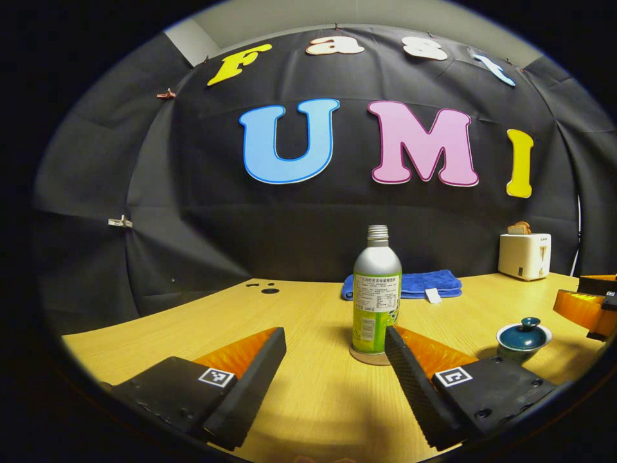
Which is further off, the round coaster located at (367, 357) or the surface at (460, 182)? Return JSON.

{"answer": "surface at (460, 182)"}

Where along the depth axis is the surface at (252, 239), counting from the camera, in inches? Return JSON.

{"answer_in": 24.4}

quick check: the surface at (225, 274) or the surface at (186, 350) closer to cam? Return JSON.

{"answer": "surface at (186, 350)"}

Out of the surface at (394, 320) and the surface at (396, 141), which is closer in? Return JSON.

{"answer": "surface at (394, 320)"}

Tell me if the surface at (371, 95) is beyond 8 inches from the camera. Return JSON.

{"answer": true}

